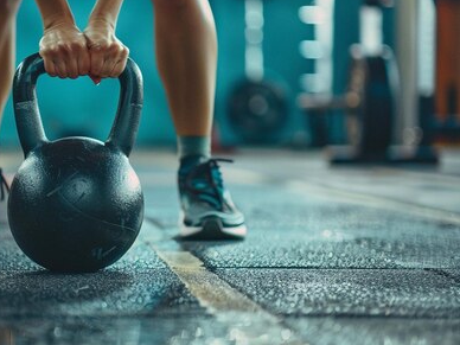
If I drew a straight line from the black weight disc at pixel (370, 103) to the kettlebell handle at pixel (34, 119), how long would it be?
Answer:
2.63 m
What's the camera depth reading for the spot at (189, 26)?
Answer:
2.04 m
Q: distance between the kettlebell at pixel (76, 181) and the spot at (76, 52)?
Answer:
0.16 m
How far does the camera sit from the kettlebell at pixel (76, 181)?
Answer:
1.65 m
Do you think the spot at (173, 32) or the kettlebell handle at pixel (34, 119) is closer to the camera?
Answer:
the kettlebell handle at pixel (34, 119)
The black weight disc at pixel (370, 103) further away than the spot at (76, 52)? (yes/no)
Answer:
yes
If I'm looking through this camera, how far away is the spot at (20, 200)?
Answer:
1.69 m
